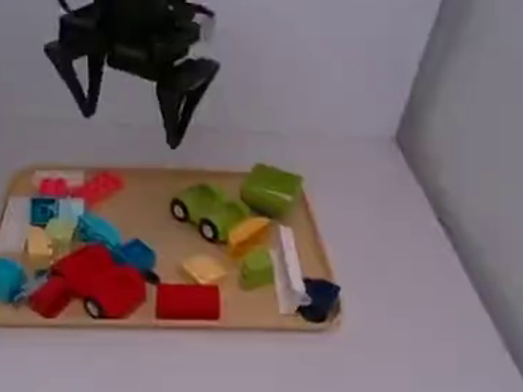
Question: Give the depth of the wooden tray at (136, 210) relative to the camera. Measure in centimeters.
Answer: Approx. 68.6 centimeters

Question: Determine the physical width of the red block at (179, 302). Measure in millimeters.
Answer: Approx. 36 millimeters

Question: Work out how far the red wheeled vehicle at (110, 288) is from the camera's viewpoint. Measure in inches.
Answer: Approx. 21.7 inches

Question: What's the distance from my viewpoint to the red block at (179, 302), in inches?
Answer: Approx. 21.7 inches

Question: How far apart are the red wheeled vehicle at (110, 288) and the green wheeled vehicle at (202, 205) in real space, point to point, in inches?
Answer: Approx. 6.8 inches

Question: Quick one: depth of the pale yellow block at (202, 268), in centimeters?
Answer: Approx. 59.3 centimeters

